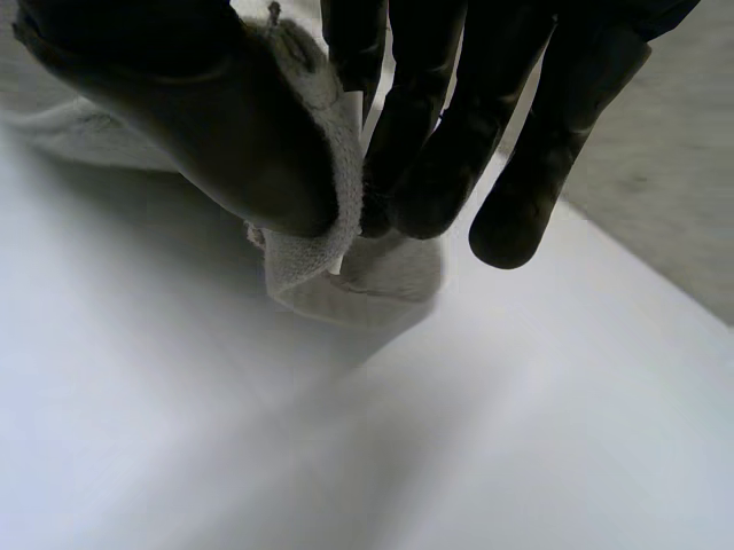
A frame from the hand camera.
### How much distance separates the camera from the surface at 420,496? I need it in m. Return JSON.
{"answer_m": 0.284}

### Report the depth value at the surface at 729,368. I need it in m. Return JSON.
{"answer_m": 0.475}

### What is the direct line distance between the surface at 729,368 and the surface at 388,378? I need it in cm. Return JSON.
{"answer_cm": 39.9}

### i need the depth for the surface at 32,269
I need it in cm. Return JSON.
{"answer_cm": 29.2}

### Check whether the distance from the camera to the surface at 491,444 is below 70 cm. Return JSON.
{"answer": true}

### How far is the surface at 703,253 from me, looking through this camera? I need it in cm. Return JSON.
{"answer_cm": 53.6}

